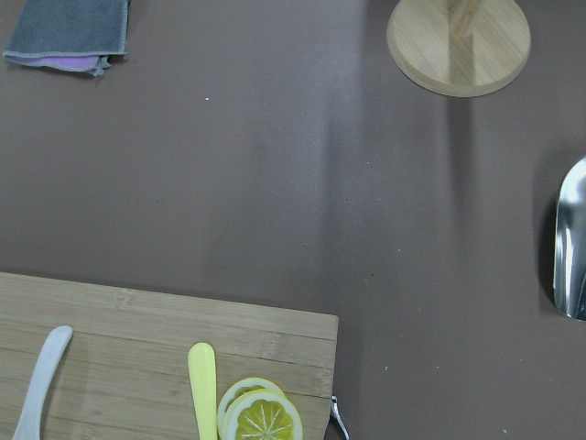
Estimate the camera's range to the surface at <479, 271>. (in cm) Its depth is about 37.7 centimetres.
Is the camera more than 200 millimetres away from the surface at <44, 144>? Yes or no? yes
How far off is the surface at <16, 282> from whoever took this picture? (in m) About 0.376 metres.
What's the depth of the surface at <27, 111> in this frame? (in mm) Roughly 452 millimetres.
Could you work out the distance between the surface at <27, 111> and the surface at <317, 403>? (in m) That's roughly 0.417 metres.
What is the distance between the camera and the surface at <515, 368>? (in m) About 0.350 metres.
